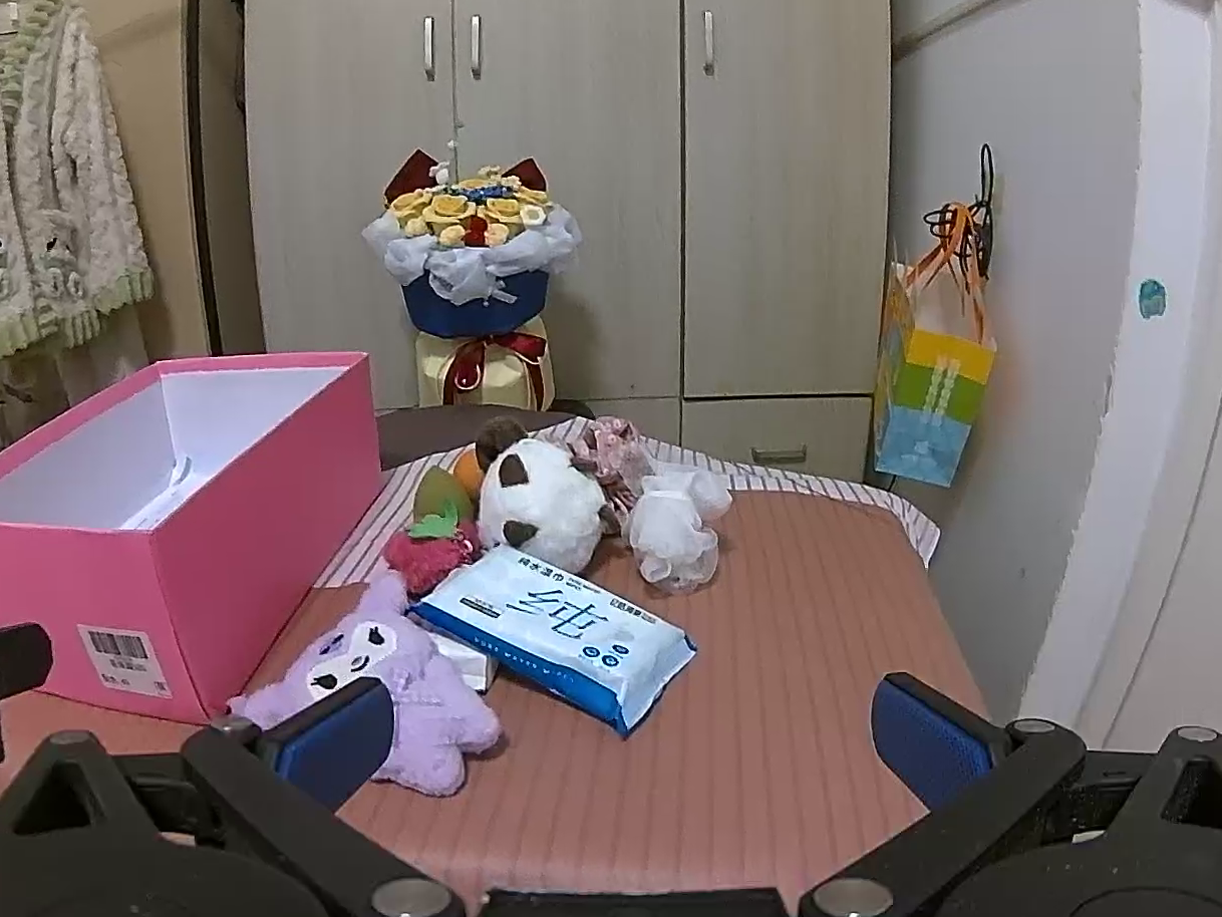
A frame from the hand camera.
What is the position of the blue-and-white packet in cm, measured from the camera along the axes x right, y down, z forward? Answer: -3.2, 5.5, 35.3
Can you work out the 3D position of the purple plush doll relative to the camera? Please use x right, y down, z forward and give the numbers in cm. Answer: -7.6, 8.6, 29.9
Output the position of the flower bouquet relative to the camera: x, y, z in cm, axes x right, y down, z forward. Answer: -17.8, -34.0, 86.3
